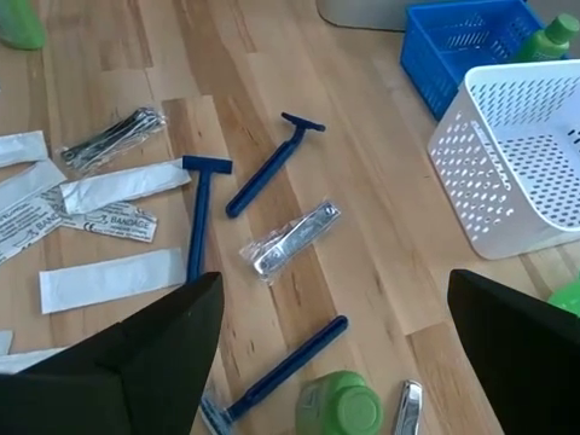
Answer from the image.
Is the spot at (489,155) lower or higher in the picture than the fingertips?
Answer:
higher
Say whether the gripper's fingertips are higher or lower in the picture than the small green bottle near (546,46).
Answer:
lower
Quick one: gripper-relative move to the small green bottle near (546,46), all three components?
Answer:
21.1 centimetres to the right, 7.8 centimetres up and 30.0 centimetres forward
